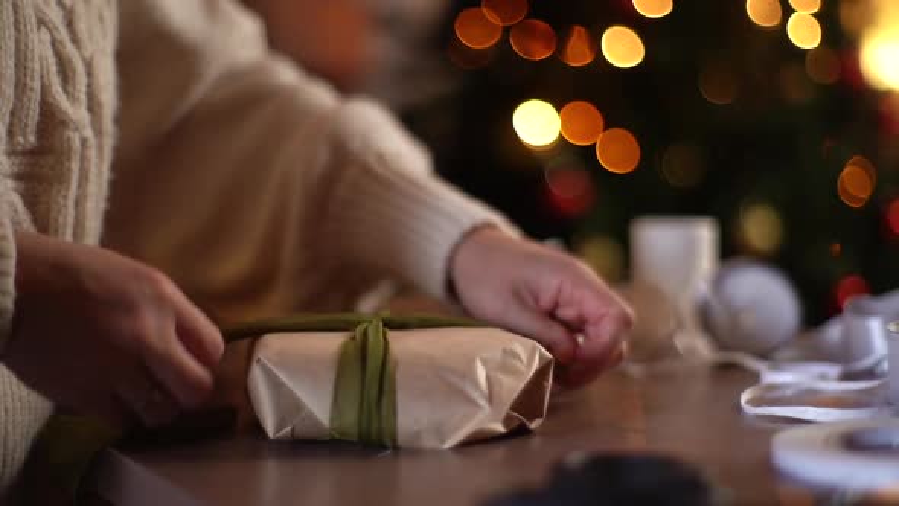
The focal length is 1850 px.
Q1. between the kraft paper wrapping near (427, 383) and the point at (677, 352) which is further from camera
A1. The point at (677, 352)

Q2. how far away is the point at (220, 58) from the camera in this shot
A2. 1.45 m

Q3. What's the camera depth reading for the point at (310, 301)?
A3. 1.47 m

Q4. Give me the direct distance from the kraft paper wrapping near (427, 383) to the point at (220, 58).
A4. 0.48 m

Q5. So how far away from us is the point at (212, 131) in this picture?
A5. 1.48 m

